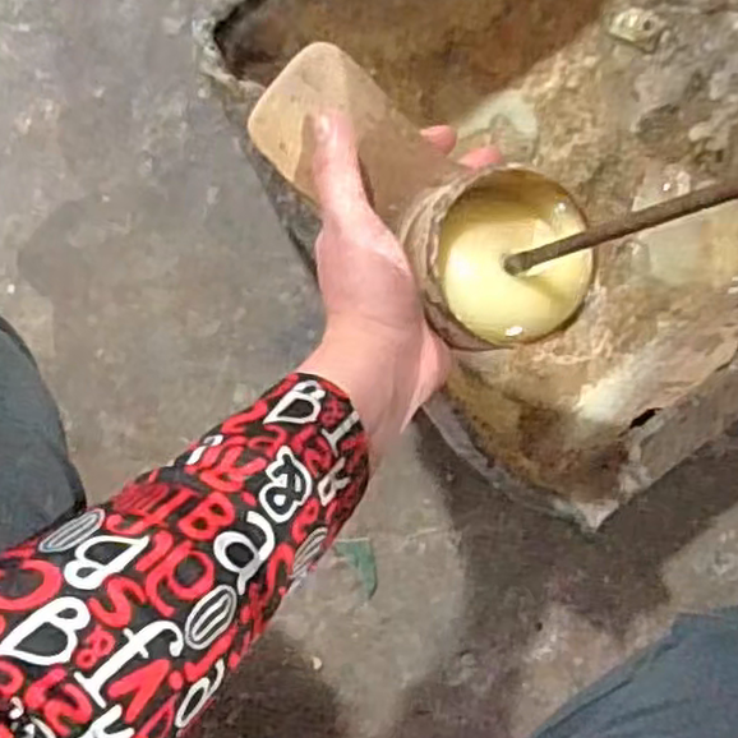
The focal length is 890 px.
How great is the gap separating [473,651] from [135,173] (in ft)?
1.345

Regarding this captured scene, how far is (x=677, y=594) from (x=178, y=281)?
41.9 centimetres

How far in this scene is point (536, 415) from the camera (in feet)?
2.016

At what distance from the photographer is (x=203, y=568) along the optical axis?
30.5 centimetres

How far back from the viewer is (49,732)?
255 mm

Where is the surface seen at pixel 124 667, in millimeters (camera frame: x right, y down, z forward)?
(-78, 95, 277)

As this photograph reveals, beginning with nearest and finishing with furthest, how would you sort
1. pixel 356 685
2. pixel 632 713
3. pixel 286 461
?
pixel 286 461
pixel 632 713
pixel 356 685

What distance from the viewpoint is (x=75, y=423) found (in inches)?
24.09

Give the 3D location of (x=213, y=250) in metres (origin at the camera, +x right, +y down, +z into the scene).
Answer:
(-0.107, -0.078, 0.624)

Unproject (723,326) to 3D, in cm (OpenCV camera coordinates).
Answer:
(23.0, -2.5, 58.6)

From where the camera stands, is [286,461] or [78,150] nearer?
[286,461]

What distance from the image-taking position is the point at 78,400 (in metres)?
0.612

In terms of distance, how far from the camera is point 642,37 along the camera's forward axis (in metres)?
0.634

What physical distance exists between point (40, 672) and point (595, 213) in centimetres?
50.2

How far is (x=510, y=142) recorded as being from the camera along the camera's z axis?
2.097ft

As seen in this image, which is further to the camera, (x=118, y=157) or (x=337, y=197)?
(x=118, y=157)

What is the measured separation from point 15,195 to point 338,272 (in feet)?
1.056

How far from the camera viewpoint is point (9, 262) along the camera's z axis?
24.08 inches

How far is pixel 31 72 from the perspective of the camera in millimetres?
622

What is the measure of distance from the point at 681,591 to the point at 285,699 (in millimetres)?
297

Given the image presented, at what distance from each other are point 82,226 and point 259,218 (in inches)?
4.74

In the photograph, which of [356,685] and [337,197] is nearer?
[337,197]

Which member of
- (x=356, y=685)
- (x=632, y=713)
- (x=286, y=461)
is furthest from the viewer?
(x=356, y=685)
